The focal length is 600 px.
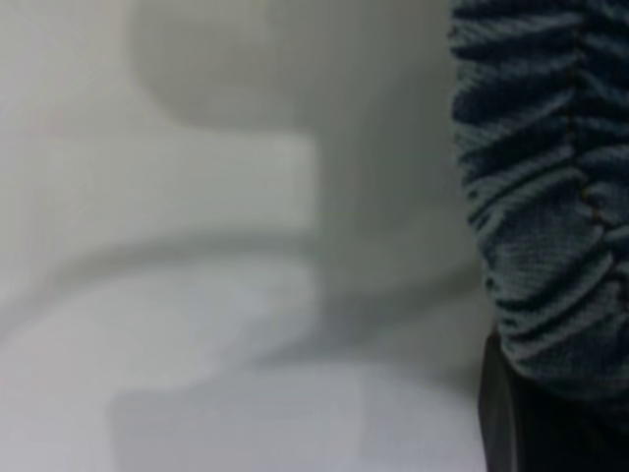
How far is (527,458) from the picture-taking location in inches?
3.31

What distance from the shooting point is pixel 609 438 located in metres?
0.10

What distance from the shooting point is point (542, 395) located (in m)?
0.10

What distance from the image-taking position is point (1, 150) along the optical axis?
0.10 metres

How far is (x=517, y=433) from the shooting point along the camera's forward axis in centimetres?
9.2

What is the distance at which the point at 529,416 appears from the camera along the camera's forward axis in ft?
0.31

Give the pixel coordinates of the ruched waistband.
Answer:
[545,197]

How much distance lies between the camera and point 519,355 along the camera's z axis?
0.342 ft
